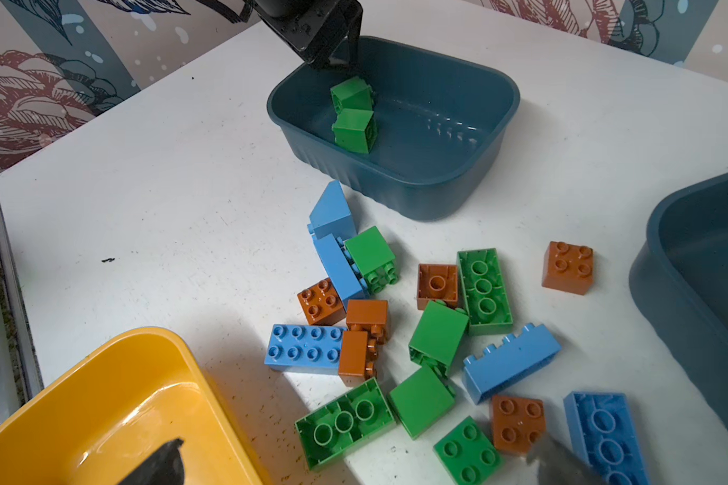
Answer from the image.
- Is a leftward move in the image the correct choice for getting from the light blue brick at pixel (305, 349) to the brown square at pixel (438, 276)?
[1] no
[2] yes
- 1
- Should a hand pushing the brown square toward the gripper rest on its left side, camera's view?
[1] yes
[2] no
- 2
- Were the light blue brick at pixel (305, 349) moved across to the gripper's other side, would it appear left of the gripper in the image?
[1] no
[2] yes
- 1
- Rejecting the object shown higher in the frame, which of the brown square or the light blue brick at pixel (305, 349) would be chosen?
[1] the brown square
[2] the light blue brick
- 2
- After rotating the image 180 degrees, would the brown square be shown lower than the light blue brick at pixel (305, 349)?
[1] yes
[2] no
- 1
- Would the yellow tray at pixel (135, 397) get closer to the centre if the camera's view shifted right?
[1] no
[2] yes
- 1
